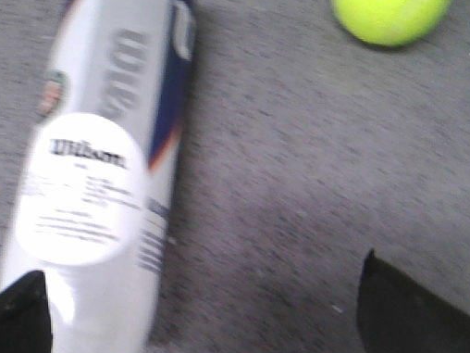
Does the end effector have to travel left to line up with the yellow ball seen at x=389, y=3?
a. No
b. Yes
a. No
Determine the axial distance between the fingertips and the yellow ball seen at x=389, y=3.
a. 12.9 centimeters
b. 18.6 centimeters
b. 18.6 centimeters
